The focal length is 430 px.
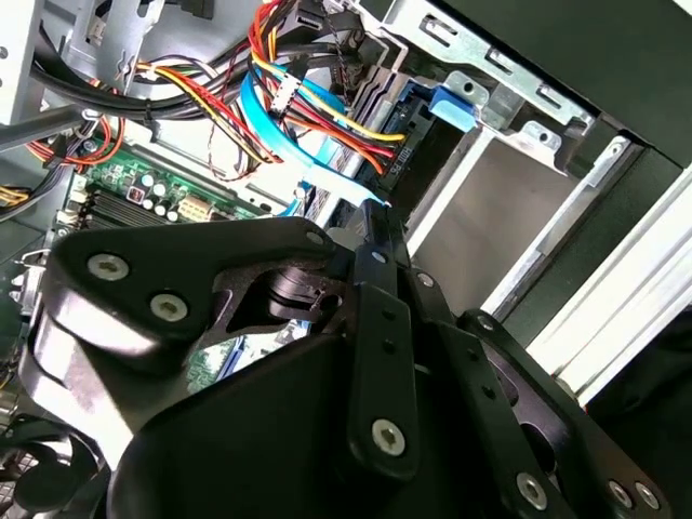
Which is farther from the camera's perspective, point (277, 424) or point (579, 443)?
point (579, 443)

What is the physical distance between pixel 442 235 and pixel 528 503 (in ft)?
0.830

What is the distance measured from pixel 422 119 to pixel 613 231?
86 mm

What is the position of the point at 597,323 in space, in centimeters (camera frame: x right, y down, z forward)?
(23.9, 6.3, 40.1)

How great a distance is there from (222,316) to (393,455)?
53 millimetres

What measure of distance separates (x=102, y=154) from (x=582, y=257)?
285 millimetres

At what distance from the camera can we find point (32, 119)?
22.2cm

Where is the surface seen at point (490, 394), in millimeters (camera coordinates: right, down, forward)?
(29, 27, 85)

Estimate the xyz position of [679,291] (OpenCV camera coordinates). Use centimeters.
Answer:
(30.8, 3.1, 38.8)

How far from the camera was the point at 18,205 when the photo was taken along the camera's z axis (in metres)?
0.287

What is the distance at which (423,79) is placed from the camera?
0.160m

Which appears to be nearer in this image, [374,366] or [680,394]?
[374,366]

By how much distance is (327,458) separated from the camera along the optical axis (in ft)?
0.217

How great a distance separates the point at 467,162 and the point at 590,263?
64mm

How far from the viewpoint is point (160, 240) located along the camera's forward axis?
85 millimetres

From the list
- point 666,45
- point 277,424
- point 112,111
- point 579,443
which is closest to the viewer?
point 277,424

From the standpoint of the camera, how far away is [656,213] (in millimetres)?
355

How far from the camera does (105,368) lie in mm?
69

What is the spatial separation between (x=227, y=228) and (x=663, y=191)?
6.21 inches

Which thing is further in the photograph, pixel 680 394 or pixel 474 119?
pixel 680 394

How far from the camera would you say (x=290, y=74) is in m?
0.142

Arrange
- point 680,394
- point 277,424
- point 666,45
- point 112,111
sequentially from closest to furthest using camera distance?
point 277,424 < point 666,45 < point 112,111 < point 680,394

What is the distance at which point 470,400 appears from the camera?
80 millimetres
